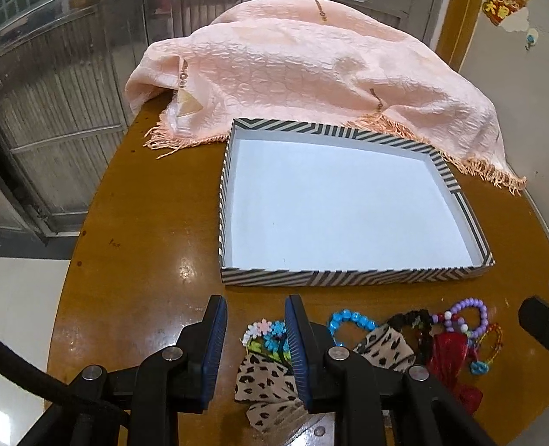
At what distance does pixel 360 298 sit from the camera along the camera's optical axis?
24.9 cm

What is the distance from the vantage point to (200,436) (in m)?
0.158

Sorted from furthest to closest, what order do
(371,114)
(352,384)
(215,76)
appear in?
(371,114)
(215,76)
(352,384)

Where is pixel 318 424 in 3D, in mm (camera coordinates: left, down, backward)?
(-40, 166, -175)

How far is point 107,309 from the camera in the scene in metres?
0.212

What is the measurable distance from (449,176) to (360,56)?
28.2 centimetres

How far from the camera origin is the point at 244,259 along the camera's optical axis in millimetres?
257

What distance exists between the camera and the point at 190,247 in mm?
263

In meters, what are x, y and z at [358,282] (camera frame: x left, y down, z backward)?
(-0.081, 0.056, -0.244)

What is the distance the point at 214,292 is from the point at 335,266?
123 mm

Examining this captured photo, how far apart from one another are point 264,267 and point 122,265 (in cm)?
14.7

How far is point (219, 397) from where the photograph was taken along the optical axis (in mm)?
182

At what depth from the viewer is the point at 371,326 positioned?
22.5cm

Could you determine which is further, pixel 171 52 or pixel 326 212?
pixel 171 52

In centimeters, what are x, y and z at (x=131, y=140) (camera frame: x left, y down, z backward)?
(22.0, -13.1, -36.0)

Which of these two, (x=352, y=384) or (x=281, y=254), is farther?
(x=281, y=254)

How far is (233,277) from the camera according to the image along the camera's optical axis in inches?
8.80

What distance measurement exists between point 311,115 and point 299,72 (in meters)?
0.081

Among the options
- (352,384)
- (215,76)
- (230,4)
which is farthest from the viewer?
(230,4)

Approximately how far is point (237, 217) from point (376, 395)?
24.5cm

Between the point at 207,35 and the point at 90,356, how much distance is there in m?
0.529

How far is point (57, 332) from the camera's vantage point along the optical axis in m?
0.186

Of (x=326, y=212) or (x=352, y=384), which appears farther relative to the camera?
(x=326, y=212)
